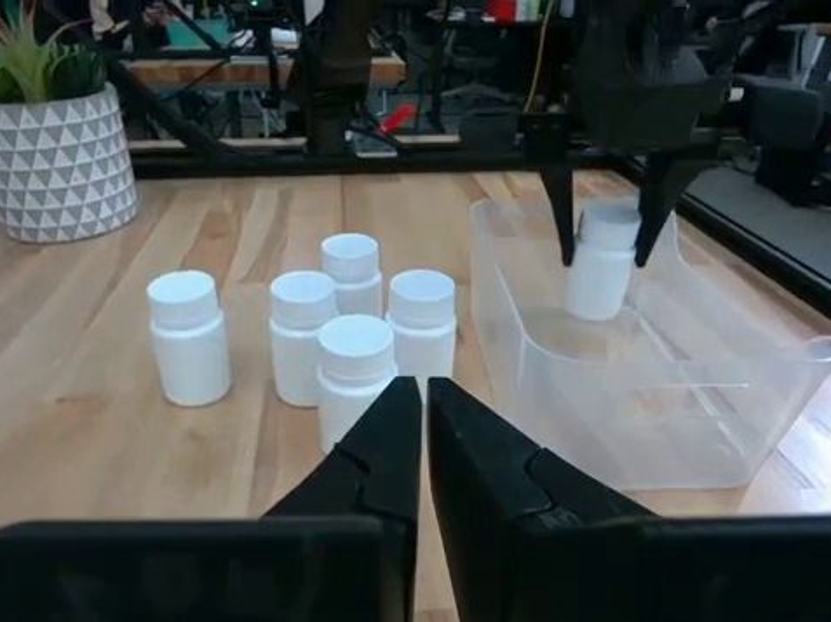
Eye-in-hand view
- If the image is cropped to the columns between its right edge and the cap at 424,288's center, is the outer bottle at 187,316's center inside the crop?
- No
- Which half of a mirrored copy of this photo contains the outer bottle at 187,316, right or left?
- Right
